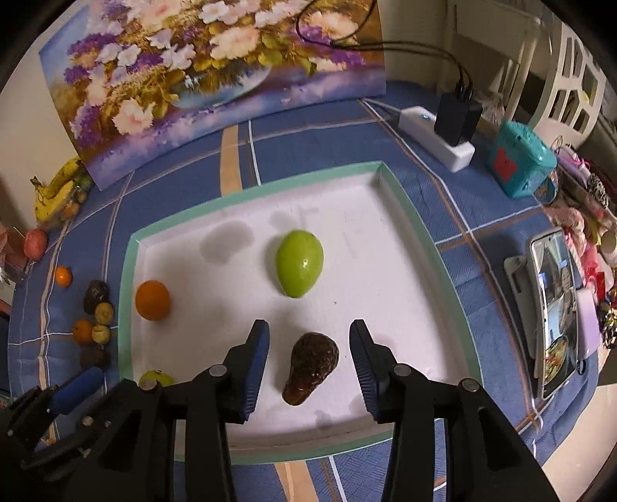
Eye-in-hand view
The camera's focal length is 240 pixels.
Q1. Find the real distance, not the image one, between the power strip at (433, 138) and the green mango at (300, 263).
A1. 24.4 cm

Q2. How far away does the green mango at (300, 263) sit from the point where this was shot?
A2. 17.3 cm

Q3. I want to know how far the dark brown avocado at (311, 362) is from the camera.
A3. 14.5 cm

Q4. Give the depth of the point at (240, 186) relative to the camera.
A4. 25.0 cm

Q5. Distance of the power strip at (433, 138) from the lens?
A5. 24.2 cm

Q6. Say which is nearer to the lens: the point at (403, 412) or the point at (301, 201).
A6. the point at (403, 412)

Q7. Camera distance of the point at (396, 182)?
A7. 20.3 cm

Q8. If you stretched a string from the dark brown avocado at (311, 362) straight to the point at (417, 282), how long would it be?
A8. 11.3 cm

